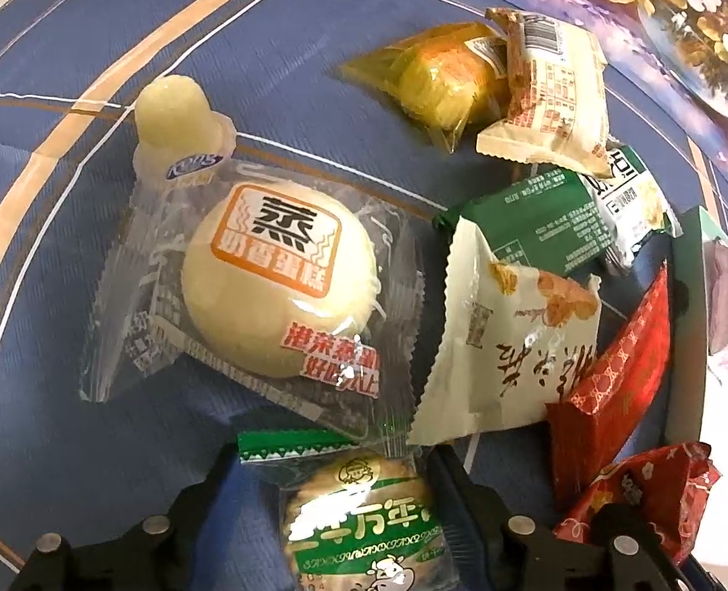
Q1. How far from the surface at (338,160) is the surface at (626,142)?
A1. 0.226m

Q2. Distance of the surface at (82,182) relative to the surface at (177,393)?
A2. 0.114m

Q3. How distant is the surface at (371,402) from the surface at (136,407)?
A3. 0.085m

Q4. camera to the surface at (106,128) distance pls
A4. 0.148m

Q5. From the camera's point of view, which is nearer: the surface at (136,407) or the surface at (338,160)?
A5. the surface at (136,407)

